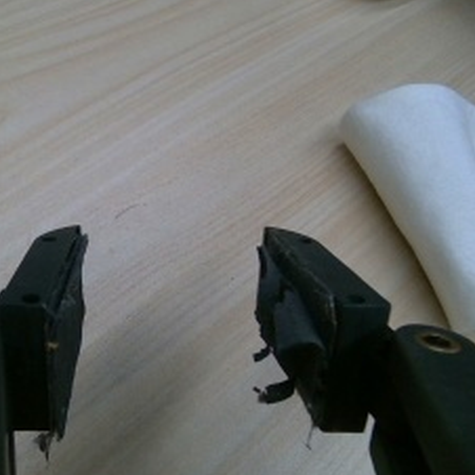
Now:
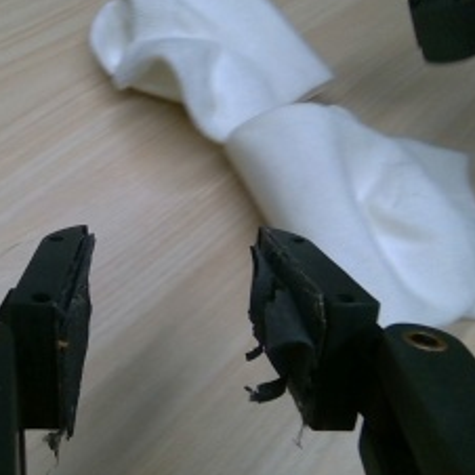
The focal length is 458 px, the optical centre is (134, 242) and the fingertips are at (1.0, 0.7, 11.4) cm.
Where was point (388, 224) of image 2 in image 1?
out of view
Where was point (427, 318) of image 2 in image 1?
out of view
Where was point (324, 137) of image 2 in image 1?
[453, 118]
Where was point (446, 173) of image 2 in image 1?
out of view
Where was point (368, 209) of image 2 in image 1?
out of view
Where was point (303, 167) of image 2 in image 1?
[432, 146]
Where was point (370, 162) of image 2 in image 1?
out of view
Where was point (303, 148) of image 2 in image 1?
[432, 127]
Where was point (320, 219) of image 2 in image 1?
[451, 199]
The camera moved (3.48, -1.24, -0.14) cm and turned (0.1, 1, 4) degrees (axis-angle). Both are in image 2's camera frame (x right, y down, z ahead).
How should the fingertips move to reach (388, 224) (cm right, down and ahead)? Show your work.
In image 1: out of view, so can't triangulate
Depth by eye ≈ 14.4 cm
Right of the camera = (x - centre x) × depth / focal length = (388 - 134) × 14.4 / 458 = 8.0 cm
Down from the camera = (y - centre y) × depth / focal length = (224 - 242) × 14.4 / 458 = -0.6 cm
From the fingertips = (right, down, depth) - fingertips = (8.0, -0.6, 14.4) - (1.0, 0.7, 11.4) = (7.0, -1.3, 3.0) cm
Between the fingers? no
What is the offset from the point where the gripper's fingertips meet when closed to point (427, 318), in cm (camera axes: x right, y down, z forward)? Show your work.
In image 1: out of view, so can't triangulate
Depth by eye ≈ 13.5 cm
Right of the camera = (x - centre x) × depth / focal length = (427 - 134) × 13.5 / 458 = 8.6 cm
Down from the camera = (y - centre y) × depth / focal length = (318 - 242) × 13.5 / 458 = 2.2 cm
From the fingertips = (right, down, depth) - fingertips = (8.6, 2.2, 13.5) - (1.0, 0.7, 11.4) = (7.6, 1.5, 2.1) cm
Between the fingers? no
